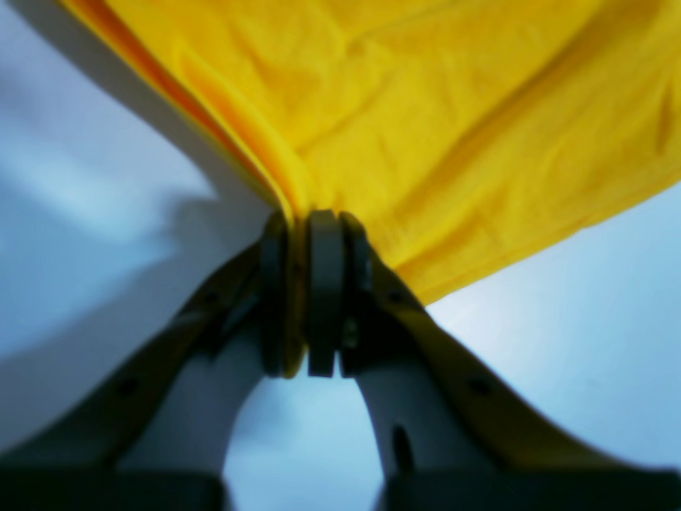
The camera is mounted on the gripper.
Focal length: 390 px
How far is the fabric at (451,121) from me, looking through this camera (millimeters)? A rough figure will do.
129 mm.

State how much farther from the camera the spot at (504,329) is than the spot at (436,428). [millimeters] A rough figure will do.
88 mm.

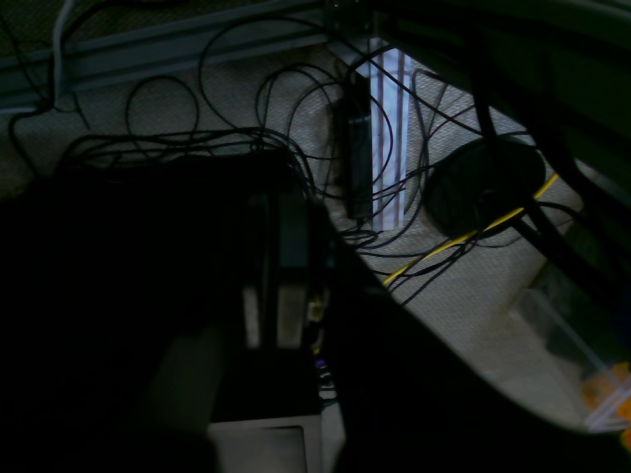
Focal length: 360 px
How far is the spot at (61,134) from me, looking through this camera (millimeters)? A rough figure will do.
590 mm.

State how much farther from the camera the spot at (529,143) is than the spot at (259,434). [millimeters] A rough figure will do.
434 mm.

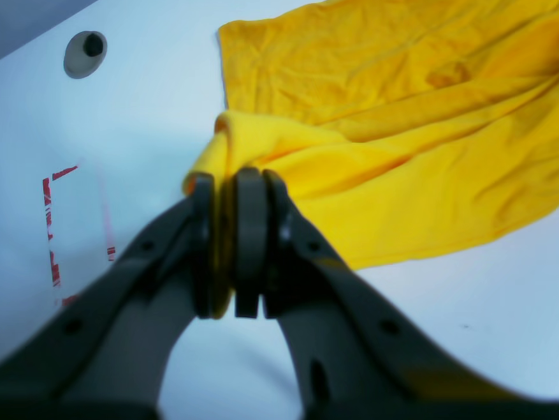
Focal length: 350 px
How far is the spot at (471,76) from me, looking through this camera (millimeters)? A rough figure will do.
283 mm.

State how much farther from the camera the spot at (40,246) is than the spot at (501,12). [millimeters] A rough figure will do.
71 mm.

